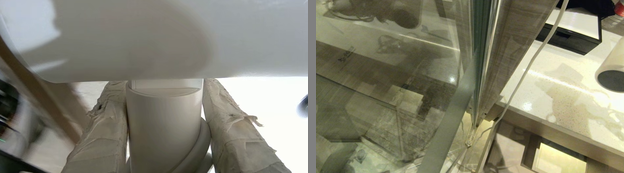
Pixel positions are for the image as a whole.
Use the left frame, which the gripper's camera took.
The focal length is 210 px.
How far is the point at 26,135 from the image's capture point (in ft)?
3.06

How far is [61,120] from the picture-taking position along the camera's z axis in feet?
2.48

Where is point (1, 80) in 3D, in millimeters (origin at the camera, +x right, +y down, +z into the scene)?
(-597, -23, 819)

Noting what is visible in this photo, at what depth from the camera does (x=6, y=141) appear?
920 millimetres

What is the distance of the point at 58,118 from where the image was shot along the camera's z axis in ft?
2.45

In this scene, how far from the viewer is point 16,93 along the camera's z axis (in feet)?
2.77

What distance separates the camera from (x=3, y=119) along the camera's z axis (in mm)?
908

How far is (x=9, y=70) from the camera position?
622mm

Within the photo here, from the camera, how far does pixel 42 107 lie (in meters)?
0.69

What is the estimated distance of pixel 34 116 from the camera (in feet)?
2.97
